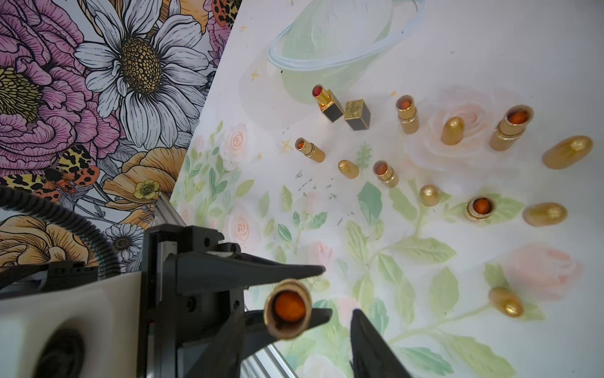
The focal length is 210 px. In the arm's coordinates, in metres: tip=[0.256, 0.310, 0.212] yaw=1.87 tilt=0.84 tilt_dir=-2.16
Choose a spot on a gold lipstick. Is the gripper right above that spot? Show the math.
Gold lipstick: at (290, 306)
Spot straight below the gripper: (392, 264)
Gap right in the picture: about 0.007 m, after correcting for the viewing angle (in raw pixels, the point is left of the landing spot)
Gap up in the picture: about 0.009 m, after correcting for the viewing angle (in raw pixels, the point is below the landing spot)
Picture right, in the arm's axes = (cos(yaw), sin(yaw)) = (cos(1.87), sin(1.87)) = (-0.295, 0.956)
Picture up, in the arm's axes = (-sin(yaw), cos(yaw)) = (-0.956, -0.295)
Move = gap right * picture right + gap up * picture up = 0.007 * (-0.295, 0.956) + 0.009 * (-0.956, -0.295) = (-0.011, 0.004) m
Target = tip + move = (0.256, 0.310) + (-0.011, 0.004) = (0.245, 0.314) m
Length of the move = sqrt((-0.011)^2 + 0.004^2) = 0.012 m
Lined up (within 0.02 m)? 0.012 < 0.02, so yes
